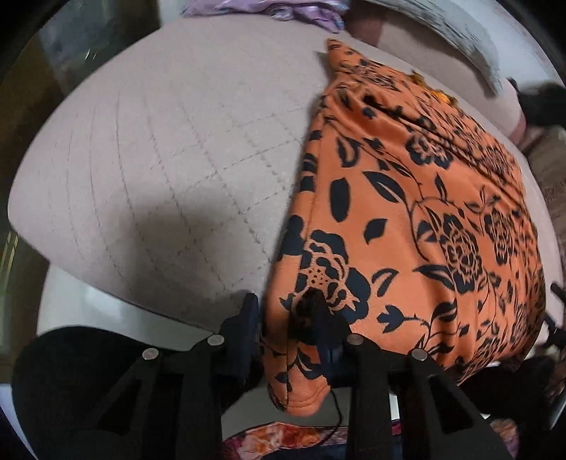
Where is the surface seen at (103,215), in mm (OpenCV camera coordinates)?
(-133, -21, 120)

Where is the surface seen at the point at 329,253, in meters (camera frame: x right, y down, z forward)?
(0.028, 0.006, 0.127)

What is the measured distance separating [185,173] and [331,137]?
11.1 centimetres

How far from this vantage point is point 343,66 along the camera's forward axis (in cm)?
19.9

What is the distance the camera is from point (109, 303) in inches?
4.07

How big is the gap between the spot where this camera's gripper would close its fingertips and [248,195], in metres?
0.070

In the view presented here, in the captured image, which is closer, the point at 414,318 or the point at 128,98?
the point at 414,318

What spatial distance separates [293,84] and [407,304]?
24.1cm

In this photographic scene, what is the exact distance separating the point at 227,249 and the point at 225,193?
0.038m

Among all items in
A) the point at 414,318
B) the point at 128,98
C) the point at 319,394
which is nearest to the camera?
the point at 319,394

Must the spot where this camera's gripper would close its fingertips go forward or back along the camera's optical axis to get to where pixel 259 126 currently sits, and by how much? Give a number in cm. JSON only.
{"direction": "forward", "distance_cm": 3.0}

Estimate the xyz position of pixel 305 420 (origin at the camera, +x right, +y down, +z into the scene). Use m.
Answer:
(0.015, 0.115, 0.106)

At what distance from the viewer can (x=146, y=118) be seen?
15.4 cm

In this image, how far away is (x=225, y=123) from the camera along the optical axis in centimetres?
15.8

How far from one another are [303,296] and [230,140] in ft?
0.411

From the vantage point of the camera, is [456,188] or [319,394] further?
[456,188]

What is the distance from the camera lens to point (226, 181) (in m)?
0.139

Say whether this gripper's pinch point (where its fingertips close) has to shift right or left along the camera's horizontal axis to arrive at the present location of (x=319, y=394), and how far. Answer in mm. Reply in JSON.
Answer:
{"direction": "right", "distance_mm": 23}

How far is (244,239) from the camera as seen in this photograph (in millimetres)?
129

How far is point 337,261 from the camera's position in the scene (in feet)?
0.418

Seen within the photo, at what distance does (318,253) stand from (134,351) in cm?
12.6

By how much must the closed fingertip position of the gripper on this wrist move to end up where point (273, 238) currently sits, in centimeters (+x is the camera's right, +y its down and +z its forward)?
(-0.5, -3.8, 0.1)

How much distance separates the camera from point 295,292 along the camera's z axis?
12.2 cm

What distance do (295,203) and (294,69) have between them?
8.50 inches

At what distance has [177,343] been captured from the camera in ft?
0.347

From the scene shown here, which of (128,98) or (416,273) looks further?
(128,98)

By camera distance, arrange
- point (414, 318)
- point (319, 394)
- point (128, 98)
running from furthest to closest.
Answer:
point (128, 98) → point (414, 318) → point (319, 394)
